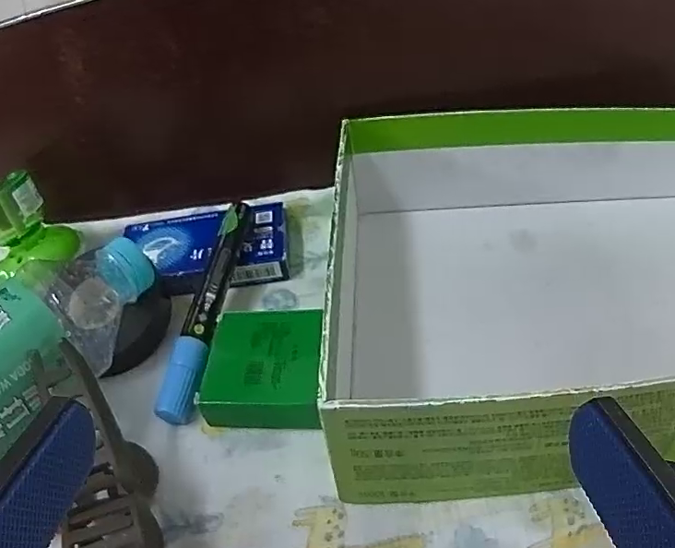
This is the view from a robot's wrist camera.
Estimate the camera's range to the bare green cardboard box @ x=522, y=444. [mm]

185 millimeters, roughly.

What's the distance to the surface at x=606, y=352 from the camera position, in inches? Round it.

About 10 inches.

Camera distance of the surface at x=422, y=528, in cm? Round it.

21 centimeters or so.

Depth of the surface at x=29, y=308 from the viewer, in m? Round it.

The surface at x=29, y=308 sits about 0.22 meters away.

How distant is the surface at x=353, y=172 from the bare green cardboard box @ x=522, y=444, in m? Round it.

They're about 0.21 meters apart.

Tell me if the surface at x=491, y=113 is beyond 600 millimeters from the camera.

no

